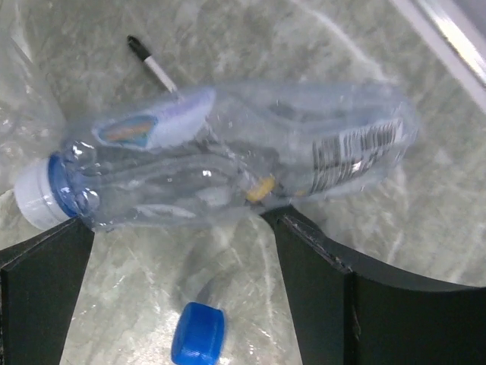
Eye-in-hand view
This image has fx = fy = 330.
<question>To correct an aim that landed on the white cap near x=37, y=203 when the crushed blue-labelled bottle near x=205, y=153 was the target, which way in the image should it move, left or right?</question>
<answer>right</answer>
<question>To touch the crushed blue-labelled bottle near x=205, y=153 and then the white cap near x=37, y=203, should the gripper travel to the right or left?</question>
<answer>left</answer>
